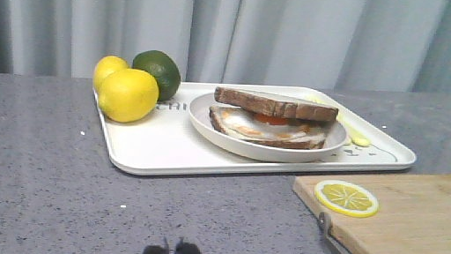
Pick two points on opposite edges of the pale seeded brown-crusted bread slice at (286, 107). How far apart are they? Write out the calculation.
Physical size ≈ 15.0 cm
Opposite edges: (214, 94), (336, 116)
Apparent size = √((336 − 214)² + (116 − 94)²) = 124 px
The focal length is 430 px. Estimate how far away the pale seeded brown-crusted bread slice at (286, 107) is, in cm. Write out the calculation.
Depth = focal length × physical size / apparent size = 430 × 15.0 / 124 = 52.0 cm
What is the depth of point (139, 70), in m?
0.543
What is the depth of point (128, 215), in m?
0.374
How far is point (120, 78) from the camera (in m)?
0.521
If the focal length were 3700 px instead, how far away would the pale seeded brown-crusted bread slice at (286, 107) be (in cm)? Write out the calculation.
Depth = focal length × physical size / apparent size = 3700 × 15.0 / 124 = 447.6 cm
